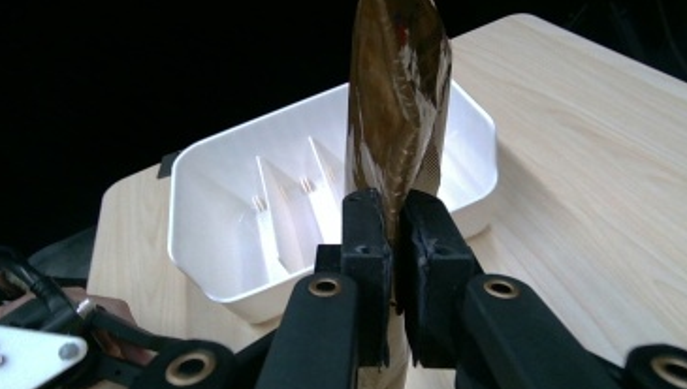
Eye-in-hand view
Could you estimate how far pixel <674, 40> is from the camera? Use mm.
1082 mm or so.
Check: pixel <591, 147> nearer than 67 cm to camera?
yes
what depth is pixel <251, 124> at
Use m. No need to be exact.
Its depth is about 0.35 m.
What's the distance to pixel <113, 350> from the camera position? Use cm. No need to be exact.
Roughly 23 cm.
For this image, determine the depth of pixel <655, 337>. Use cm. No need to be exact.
Estimated at 24 cm.
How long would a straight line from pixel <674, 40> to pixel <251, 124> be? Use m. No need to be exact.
approx 1.27 m
